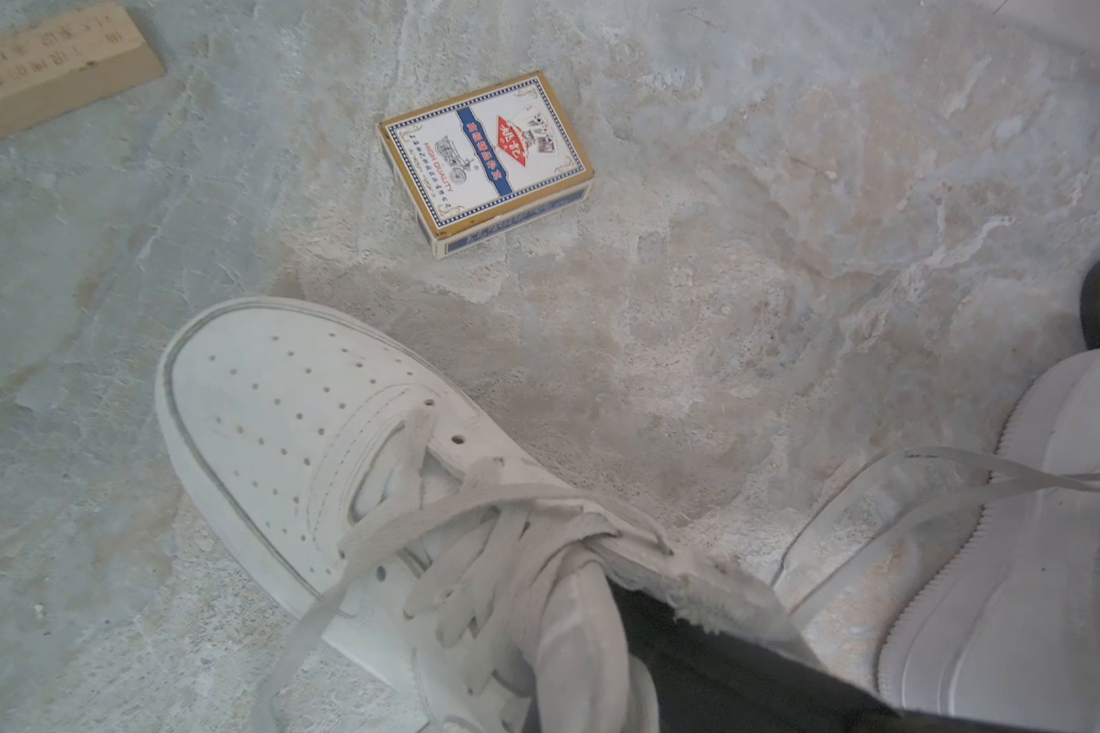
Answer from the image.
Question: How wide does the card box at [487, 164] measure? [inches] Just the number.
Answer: 3.4

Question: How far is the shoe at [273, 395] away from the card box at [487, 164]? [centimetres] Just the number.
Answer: 13.7

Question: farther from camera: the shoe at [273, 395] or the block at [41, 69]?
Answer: block

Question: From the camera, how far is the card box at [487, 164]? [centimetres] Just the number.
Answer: 21.5

